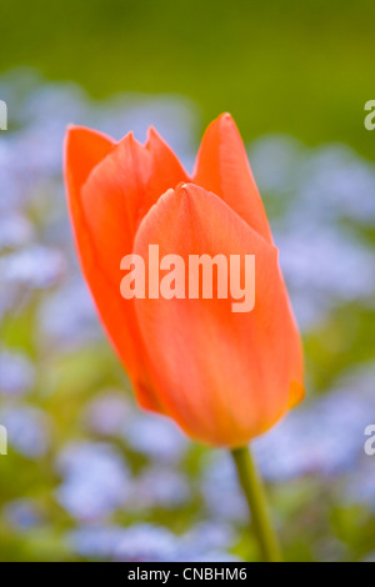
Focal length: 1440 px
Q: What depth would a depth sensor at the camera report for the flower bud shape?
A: 26.1 centimetres
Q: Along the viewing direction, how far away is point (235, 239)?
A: 24.8 centimetres
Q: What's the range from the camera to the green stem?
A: 27.1 centimetres
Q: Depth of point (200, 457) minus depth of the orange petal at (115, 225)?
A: 11.1 centimetres
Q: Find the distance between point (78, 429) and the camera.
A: 37.7 centimetres
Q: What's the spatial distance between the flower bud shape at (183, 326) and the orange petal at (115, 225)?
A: 2.2 centimetres
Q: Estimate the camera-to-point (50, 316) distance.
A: 40.1 centimetres
